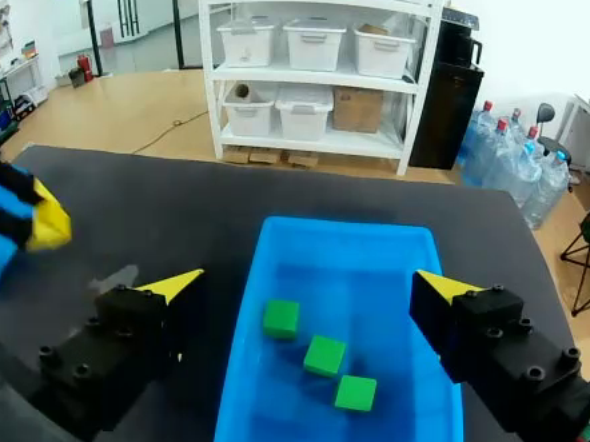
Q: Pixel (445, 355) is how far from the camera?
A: 77 mm
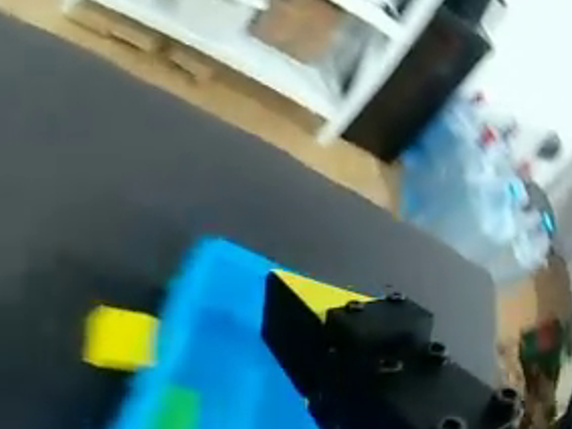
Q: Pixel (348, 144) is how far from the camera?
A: 1776 mm
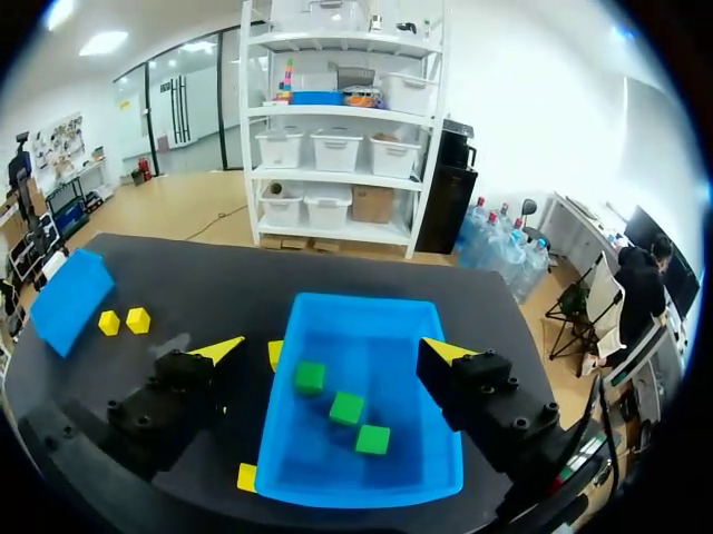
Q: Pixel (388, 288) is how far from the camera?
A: 392 mm
